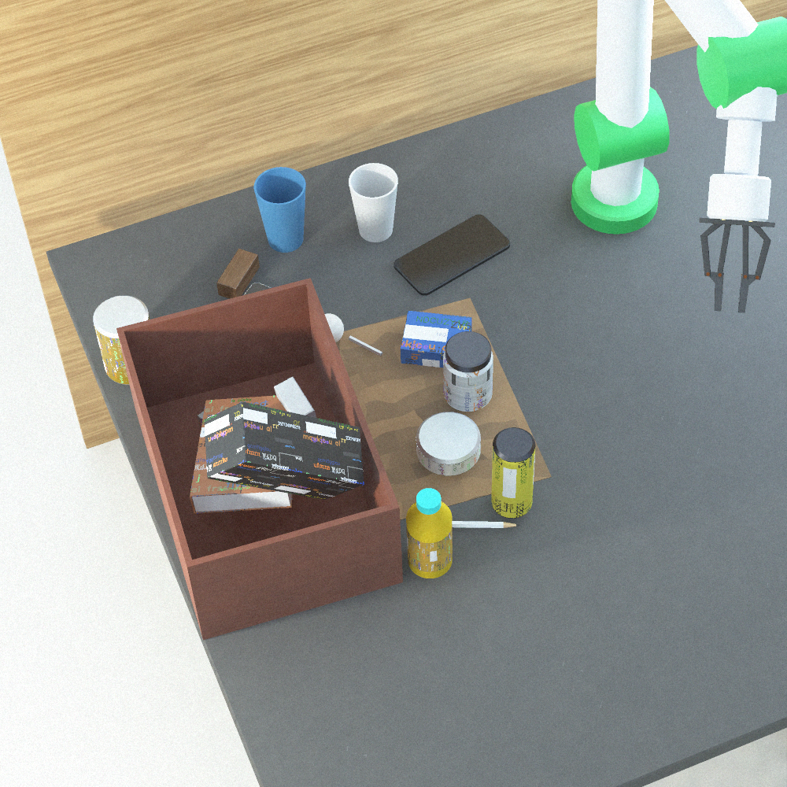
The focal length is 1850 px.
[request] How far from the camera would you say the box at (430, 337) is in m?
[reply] 2.53 m, roughly.
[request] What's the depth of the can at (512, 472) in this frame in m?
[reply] Depth: 2.30 m.
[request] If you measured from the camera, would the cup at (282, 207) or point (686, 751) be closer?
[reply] Point (686, 751) is nearer the lens.
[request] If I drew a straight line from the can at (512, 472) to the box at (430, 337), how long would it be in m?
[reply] Just about 0.31 m.
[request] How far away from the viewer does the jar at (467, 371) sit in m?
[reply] It's 2.42 m away.
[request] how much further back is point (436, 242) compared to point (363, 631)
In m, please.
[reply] About 0.38 m.
